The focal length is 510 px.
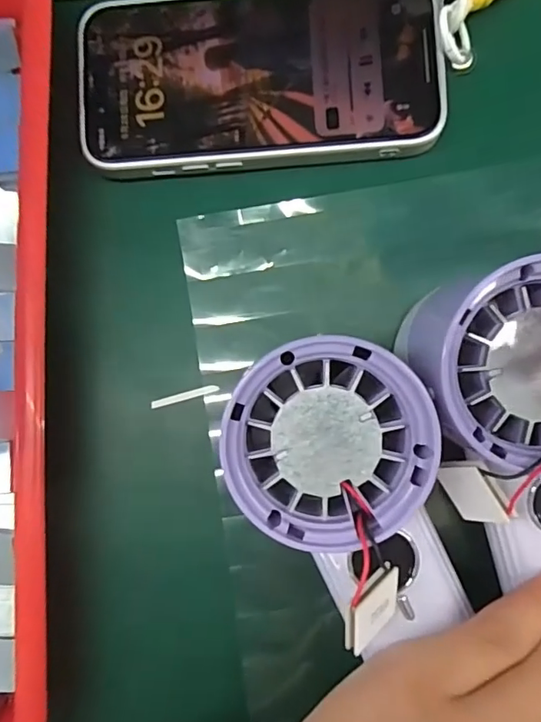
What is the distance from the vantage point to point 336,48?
0.216 m

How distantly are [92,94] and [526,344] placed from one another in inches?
7.81

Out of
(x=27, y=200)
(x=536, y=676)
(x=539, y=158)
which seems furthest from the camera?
(x=539, y=158)

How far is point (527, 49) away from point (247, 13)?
0.397 feet

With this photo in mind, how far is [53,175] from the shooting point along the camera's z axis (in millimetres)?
207

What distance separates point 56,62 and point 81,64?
0.011m

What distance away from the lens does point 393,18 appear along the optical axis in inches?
8.49

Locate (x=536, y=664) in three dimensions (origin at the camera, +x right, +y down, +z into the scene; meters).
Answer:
(0.077, 0.089, 0.150)

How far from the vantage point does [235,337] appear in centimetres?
22.3

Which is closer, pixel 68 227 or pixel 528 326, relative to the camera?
pixel 528 326

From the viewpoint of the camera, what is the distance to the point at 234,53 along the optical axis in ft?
0.716

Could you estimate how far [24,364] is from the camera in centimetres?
19.8

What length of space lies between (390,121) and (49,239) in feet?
0.480

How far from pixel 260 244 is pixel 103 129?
0.083 meters

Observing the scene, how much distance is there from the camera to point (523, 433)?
0.511 feet

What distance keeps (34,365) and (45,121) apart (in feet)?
0.328

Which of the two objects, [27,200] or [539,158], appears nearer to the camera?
[27,200]

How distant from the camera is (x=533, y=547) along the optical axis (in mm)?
168

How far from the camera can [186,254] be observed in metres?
0.220

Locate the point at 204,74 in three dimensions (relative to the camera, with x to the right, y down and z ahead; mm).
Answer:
(-28, -121, 218)

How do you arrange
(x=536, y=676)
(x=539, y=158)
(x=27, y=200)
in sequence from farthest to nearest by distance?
(x=539, y=158)
(x=27, y=200)
(x=536, y=676)

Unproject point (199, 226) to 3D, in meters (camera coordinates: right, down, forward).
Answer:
(-0.031, -0.058, 0.220)
